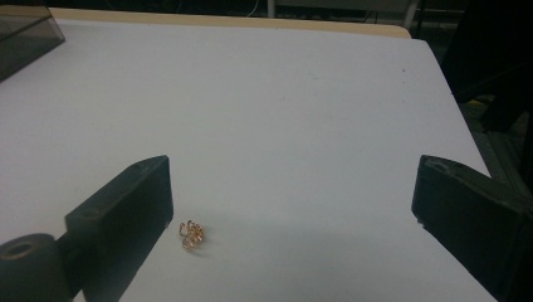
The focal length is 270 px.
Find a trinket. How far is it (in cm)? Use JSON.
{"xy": [191, 234], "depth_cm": 17.0}
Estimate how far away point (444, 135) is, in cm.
23.9
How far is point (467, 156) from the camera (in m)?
0.221
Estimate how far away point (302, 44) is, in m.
0.360
